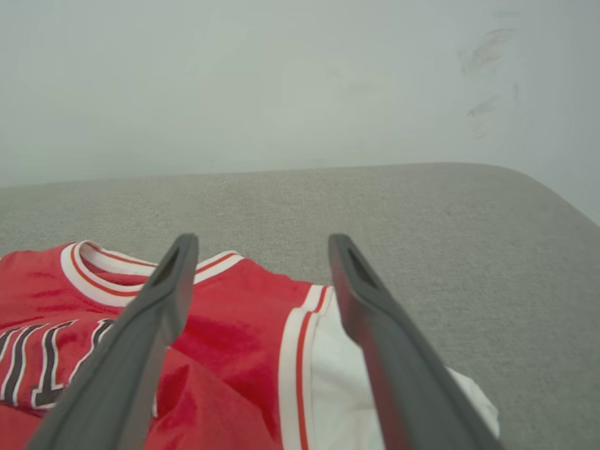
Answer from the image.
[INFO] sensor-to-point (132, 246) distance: 30.5 centimeters.
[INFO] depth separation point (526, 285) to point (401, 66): 26.6 centimeters.
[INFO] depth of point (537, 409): 20.3 centimeters.
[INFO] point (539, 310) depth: 26.1 centimeters.
